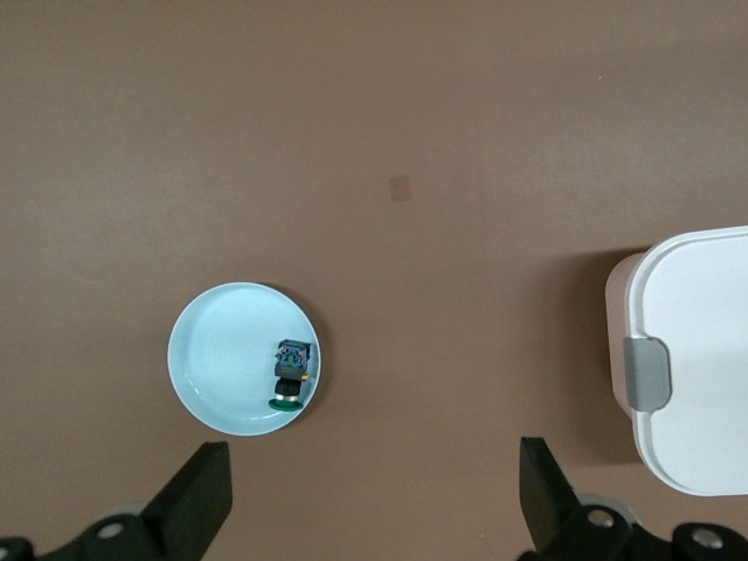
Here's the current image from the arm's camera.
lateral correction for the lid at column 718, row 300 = Right
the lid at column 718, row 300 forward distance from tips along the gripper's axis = 10.1 in
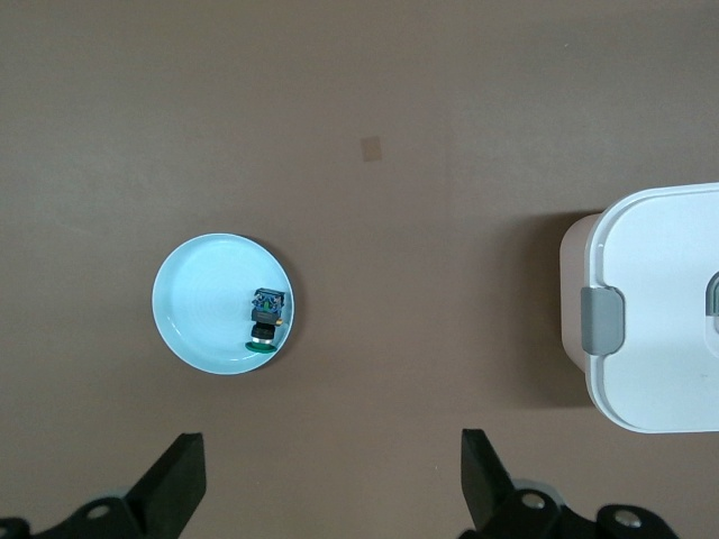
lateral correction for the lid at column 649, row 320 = Right
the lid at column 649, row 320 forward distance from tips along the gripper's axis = 9.4 in
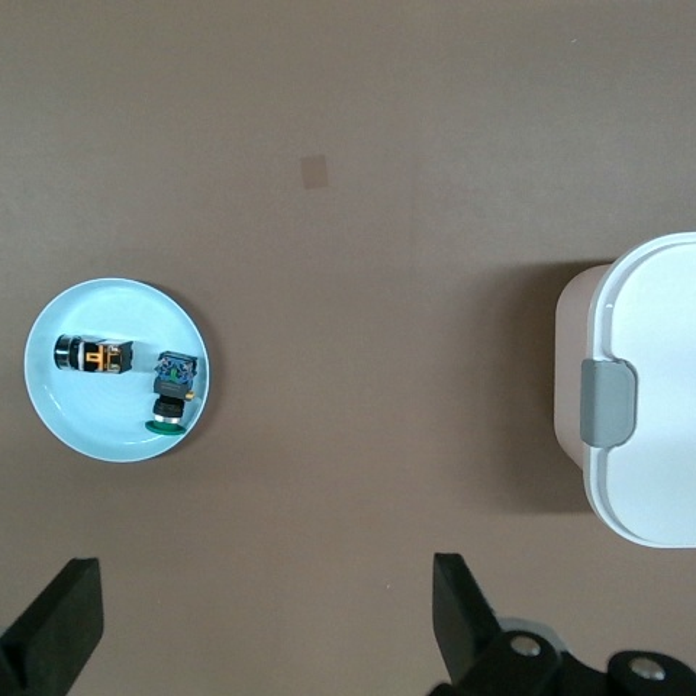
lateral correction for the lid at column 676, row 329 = Right
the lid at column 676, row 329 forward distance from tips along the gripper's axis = 9.3 in
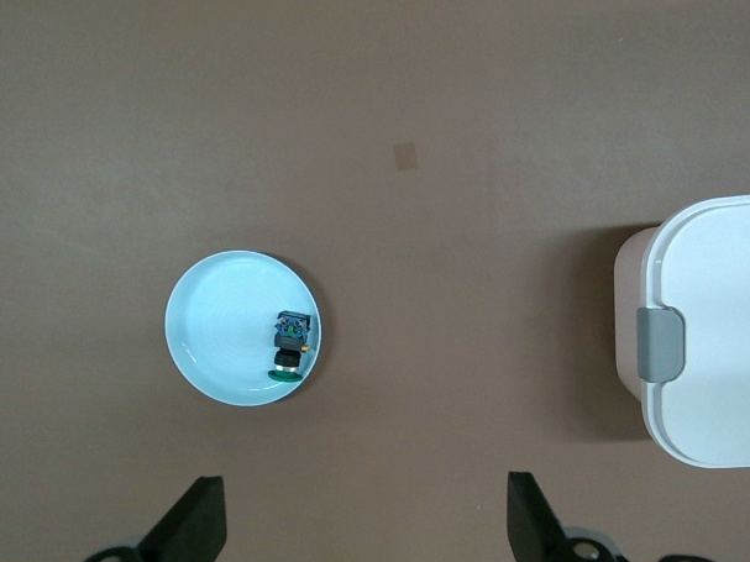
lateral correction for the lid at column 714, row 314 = Right
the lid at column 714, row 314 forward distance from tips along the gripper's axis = 9.4 in
